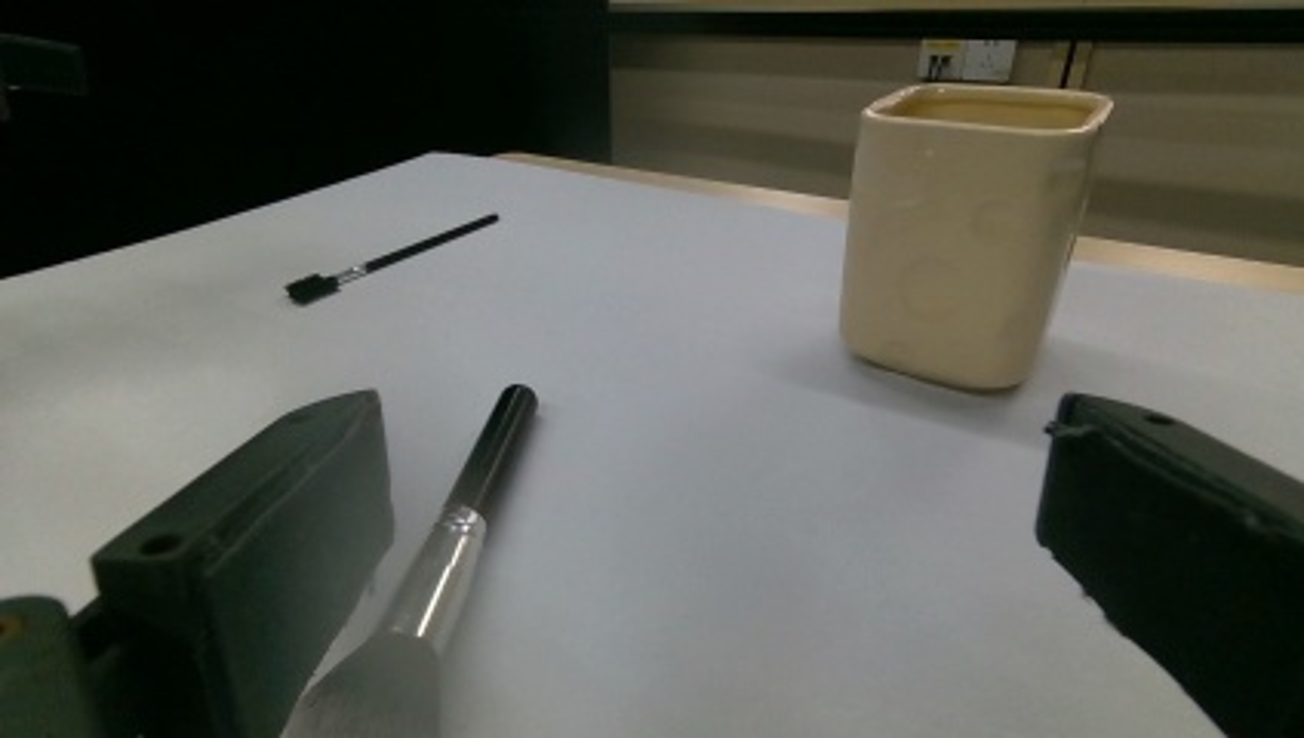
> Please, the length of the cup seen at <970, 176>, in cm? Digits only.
13.1
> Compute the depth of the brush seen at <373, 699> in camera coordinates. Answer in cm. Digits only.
16.2
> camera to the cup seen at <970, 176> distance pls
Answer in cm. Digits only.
23.7
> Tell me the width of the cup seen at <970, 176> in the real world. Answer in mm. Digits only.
82
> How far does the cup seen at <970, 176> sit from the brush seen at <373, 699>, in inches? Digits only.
9.7
